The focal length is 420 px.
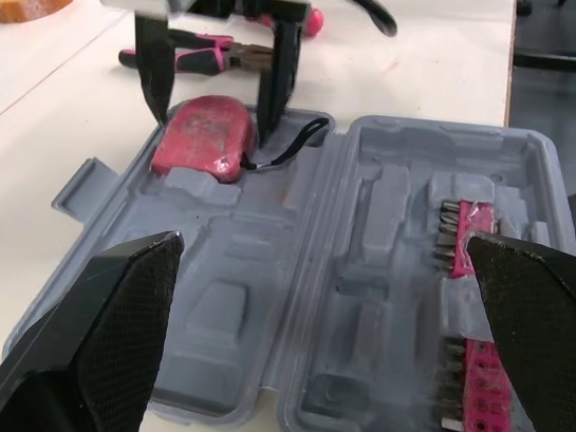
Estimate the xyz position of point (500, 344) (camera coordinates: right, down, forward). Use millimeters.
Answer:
(44, 27, 86)

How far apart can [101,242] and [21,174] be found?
11.6 centimetres

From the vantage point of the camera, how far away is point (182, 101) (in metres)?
0.302

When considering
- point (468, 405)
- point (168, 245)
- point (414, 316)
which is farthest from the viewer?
point (414, 316)

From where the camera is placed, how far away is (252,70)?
35.5 centimetres

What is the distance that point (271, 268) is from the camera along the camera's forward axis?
214 mm

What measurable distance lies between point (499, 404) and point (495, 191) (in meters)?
0.115

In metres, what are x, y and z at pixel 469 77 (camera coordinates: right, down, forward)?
(0.139, -0.106, 0.316)

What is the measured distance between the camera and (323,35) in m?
0.379

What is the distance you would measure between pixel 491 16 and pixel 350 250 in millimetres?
302

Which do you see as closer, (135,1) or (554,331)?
(554,331)

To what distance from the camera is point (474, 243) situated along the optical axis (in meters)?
0.099

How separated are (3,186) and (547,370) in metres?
0.329

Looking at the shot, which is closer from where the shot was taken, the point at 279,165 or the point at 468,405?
the point at 468,405

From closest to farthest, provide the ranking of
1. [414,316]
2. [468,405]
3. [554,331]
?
[554,331] < [468,405] < [414,316]

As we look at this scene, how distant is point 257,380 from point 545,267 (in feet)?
0.419

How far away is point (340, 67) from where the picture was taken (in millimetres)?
343

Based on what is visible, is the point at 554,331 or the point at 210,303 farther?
the point at 210,303

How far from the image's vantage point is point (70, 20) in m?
0.470

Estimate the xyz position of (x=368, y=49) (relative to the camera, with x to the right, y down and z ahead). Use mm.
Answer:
(69, -144, 357)

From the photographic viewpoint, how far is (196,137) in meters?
0.270

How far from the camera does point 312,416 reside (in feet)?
0.517

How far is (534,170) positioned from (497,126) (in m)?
0.051
